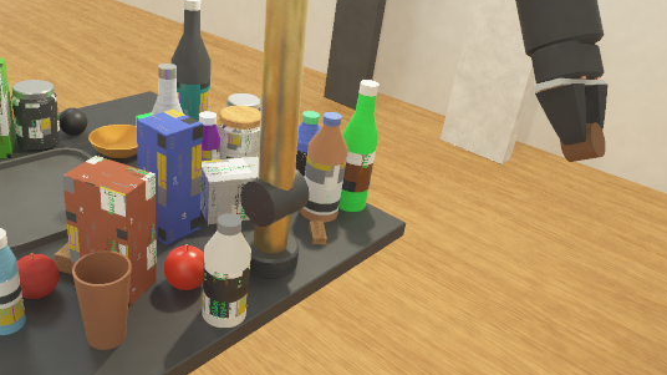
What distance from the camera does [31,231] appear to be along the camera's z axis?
2.878ft

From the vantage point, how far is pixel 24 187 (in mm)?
979

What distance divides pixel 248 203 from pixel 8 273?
12.60 inches

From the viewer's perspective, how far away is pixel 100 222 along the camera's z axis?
72.1 centimetres

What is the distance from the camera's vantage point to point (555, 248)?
2.358 m

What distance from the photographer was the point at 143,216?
2.437 ft

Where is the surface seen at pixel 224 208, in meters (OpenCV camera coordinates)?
(-0.180, 0.035, 0.963)

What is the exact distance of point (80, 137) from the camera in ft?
3.849

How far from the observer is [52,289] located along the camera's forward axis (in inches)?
29.73

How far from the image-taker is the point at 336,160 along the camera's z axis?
96.7cm

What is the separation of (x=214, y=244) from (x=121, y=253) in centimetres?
12.4

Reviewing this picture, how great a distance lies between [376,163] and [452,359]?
1.213m

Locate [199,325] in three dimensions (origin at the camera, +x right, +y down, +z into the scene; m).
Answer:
(-0.175, 0.181, 0.763)
